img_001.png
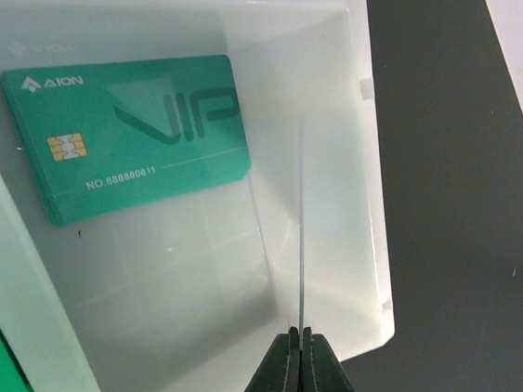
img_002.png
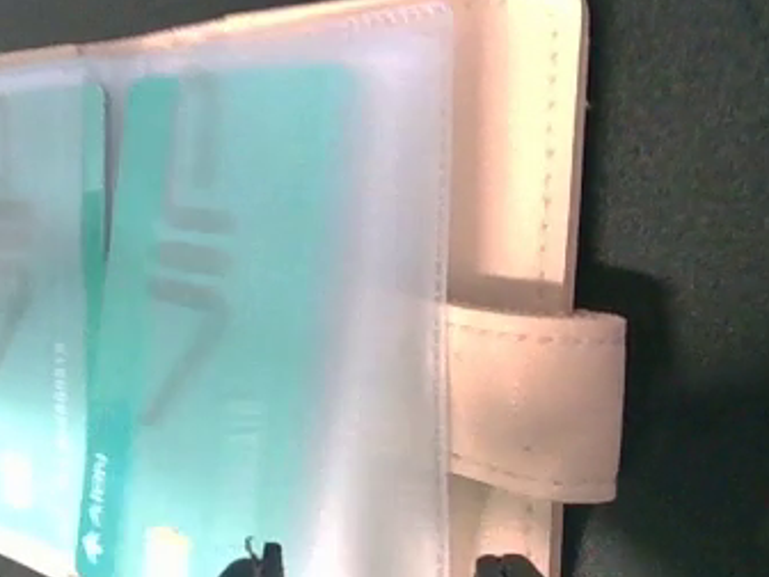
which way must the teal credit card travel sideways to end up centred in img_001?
right
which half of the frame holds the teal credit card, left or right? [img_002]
left
